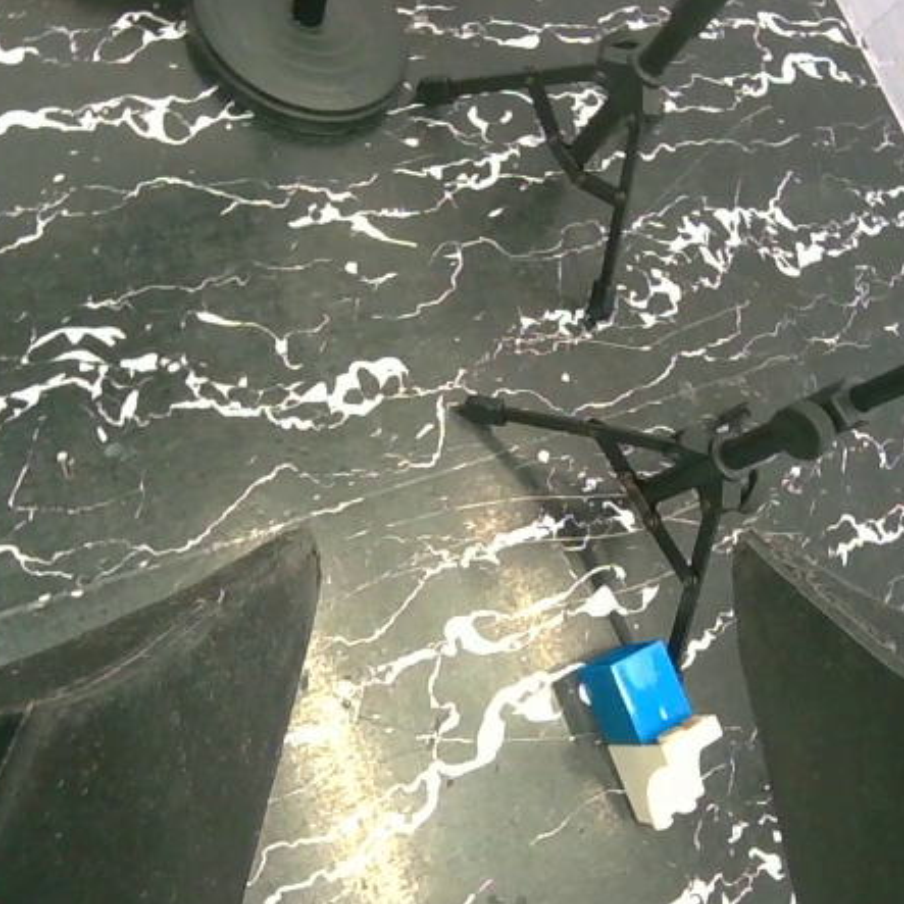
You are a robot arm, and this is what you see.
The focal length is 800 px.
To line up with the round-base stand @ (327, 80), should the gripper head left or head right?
Left
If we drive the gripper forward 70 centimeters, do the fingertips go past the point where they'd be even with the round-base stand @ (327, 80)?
Yes
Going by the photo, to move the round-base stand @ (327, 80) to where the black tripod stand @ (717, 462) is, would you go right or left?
Right
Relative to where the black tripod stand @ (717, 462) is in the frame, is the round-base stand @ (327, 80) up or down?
Up
